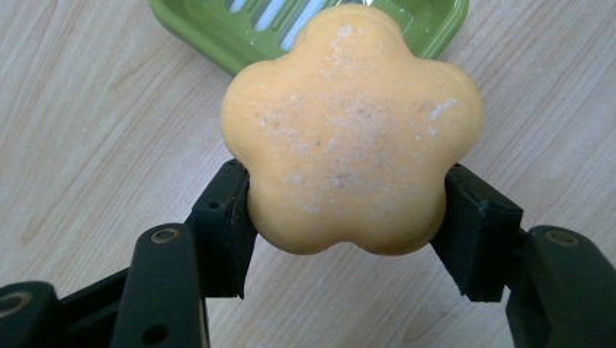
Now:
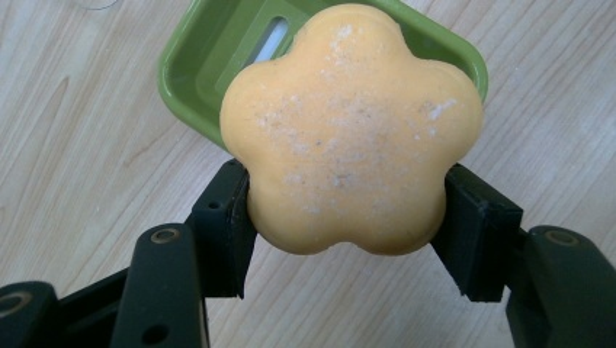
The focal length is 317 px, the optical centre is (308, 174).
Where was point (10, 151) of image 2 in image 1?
out of view
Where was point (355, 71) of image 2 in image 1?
moved
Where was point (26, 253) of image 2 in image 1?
[12, 172]
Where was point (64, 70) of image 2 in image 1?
out of view
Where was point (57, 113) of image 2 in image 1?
[46, 32]
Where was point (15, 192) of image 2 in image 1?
[1, 111]
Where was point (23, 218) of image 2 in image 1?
[10, 137]
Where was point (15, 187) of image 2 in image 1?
[2, 106]
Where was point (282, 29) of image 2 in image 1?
out of view
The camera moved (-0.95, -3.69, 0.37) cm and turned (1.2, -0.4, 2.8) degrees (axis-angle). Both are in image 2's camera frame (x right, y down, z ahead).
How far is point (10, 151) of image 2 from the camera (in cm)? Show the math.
Same point in image 1: out of view, so can't triangulate
Estimated depth ≈ 19.3 cm
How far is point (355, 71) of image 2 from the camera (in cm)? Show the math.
Same point in image 1: it moved, so can't triangulate
Estimated depth ≈ 6.0 cm
